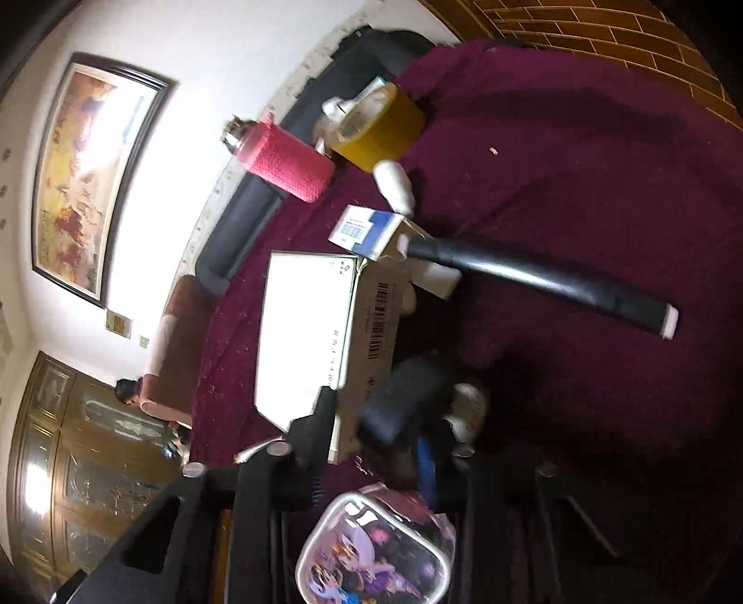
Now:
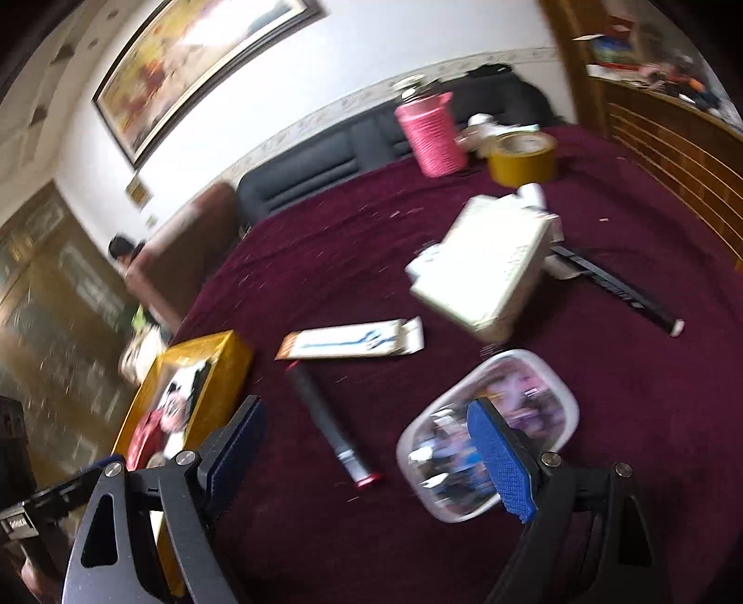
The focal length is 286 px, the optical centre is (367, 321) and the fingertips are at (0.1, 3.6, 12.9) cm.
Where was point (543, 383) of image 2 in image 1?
[390, 527]
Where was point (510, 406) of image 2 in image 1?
[363, 556]
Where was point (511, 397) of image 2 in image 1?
[363, 545]
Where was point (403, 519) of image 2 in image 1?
out of view
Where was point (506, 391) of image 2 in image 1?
[356, 539]
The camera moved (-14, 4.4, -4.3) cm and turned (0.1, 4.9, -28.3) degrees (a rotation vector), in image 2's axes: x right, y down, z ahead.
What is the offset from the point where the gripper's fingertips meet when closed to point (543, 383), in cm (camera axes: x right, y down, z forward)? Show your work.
Same point in image 1: (390, 527)
Lens distortion: too large to triangulate
Depth ≈ 13.9 cm
Right of the camera ≈ 10.1 cm
Down from the camera ≈ 3.6 cm
From the fingertips = (right, down, depth) - fingertips = (10.1, 3.6, 13.9) - (0.1, 3.6, 12.9) = (10.0, 0.0, 1.0) cm
Between the fingers? no
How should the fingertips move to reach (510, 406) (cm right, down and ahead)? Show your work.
Same point in image 1: (363, 556)
Lens distortion: too large to triangulate
Depth ≈ 14.0 cm
Right of the camera ≈ 8.0 cm
Down from the camera ≈ 4.8 cm
From the fingertips = (right, down, depth) - fingertips = (8.0, 4.8, 14.0) - (0.1, 3.6, 12.9) = (7.9, 1.2, 1.1) cm
Between the fingers? no
